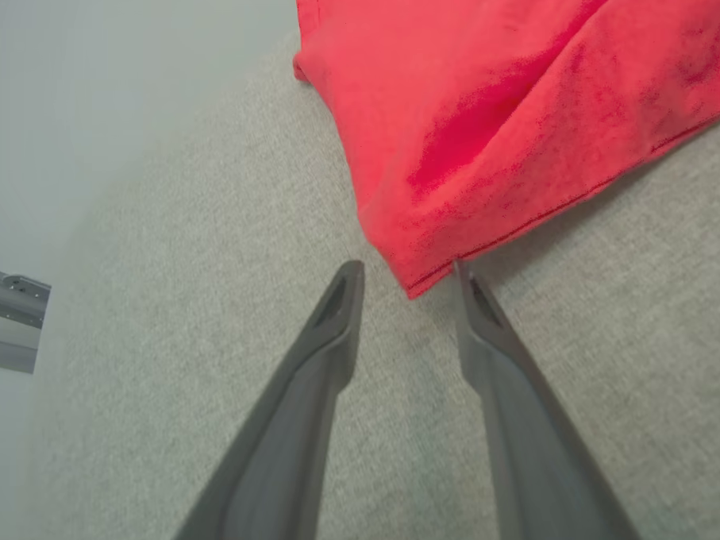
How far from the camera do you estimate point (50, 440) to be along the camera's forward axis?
0.243m

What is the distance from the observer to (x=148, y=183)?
0.317 metres

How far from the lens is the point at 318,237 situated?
0.188m

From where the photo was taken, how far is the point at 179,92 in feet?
1.994

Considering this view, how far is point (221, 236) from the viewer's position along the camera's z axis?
228 millimetres

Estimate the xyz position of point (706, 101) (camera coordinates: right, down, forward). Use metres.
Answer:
(0.122, -0.060, 0.120)

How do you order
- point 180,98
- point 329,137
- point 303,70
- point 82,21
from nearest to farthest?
point 329,137, point 303,70, point 82,21, point 180,98

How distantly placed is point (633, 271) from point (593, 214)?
0.95 inches

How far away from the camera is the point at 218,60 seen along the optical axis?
591 millimetres

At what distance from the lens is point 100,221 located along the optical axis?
341 mm

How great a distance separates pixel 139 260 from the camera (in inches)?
10.51

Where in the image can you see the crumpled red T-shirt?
(523, 98)

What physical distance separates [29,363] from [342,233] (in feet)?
2.603

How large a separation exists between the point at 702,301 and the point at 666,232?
0.079 feet

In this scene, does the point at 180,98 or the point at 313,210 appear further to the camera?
the point at 180,98

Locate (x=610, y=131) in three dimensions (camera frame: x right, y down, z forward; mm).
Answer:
(84, -47, 120)

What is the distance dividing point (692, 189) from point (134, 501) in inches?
10.13

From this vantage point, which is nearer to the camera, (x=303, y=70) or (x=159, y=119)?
(x=303, y=70)
